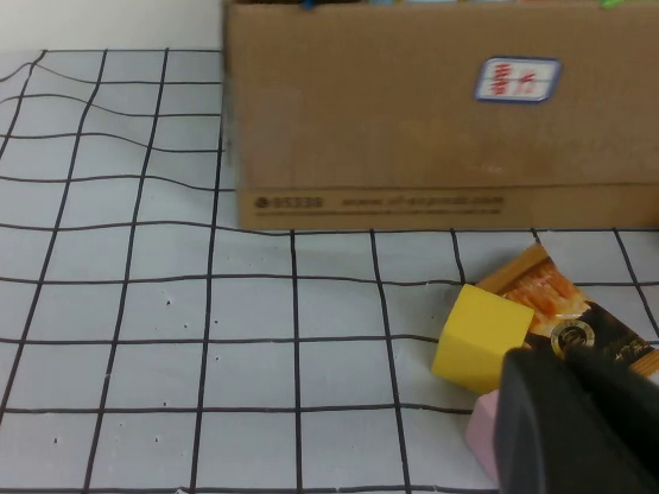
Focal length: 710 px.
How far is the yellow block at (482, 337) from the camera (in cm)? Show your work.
True span ≈ 4.9 cm
Opposite edges: (461, 385), (500, 297)
Span in the image = sqrt((500 - 461)^2 + (385 - 297)^2) = 96 px
Depth = focal length * true span / span in the image = 710 * 4.9 / 96 = 36.2 cm
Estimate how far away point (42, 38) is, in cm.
57.9
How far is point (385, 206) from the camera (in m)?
0.41
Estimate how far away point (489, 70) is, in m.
0.34
